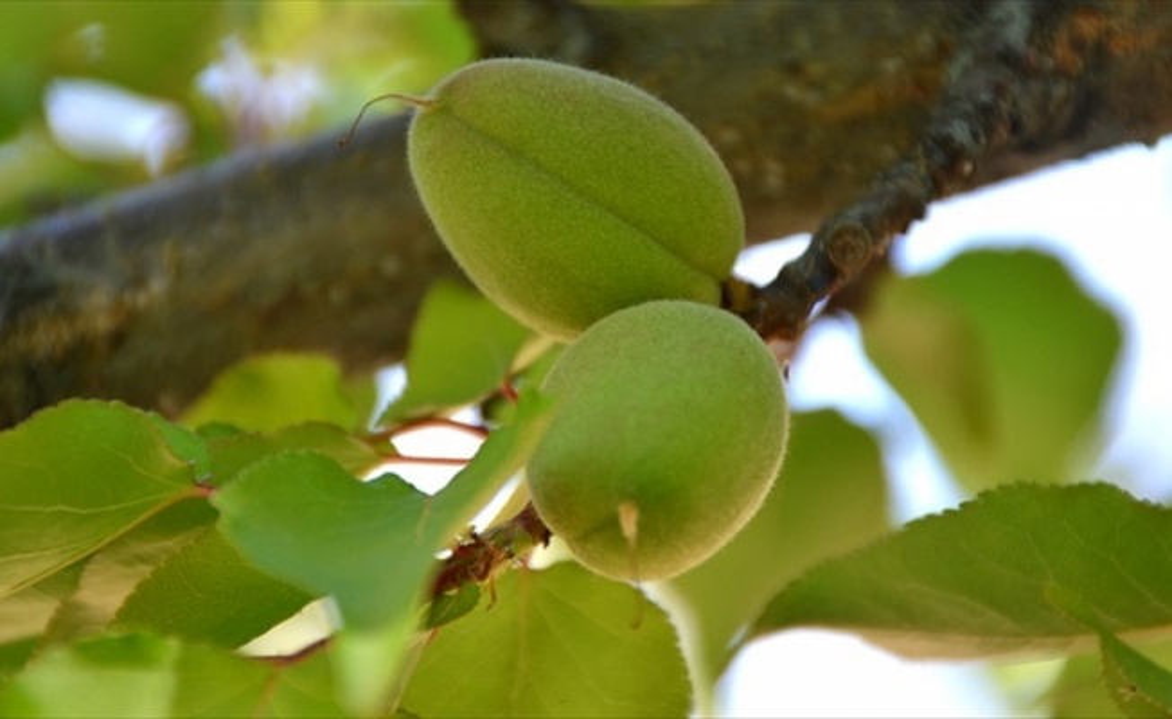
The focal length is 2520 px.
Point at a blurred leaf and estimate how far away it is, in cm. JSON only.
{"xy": [367, 538], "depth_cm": 24.2}
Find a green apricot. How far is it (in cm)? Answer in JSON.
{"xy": [570, 193], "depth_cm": 28.3}
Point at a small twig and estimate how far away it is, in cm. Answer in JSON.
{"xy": [491, 550], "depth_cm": 27.3}
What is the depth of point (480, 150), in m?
0.283
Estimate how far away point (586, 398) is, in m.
0.254
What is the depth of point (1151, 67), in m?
0.353
